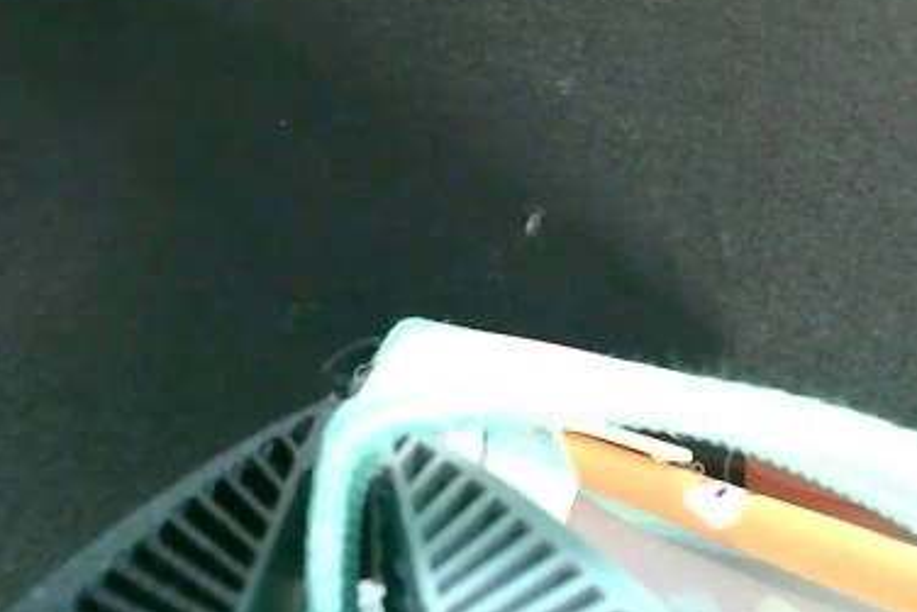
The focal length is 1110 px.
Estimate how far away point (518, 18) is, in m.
0.262
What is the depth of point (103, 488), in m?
0.245
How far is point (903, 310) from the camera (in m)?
0.280
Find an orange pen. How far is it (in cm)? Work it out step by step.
Location: (869, 566)
Edges: (831, 589), (855, 528)
Span in the image = sqrt((855 - 831)^2 + (589 - 528)^2) = 66 px
True span ≈ 1.0 cm
Depth = focal length * true span / span in the image = 1110 * 1.0 / 66 = 16.8 cm
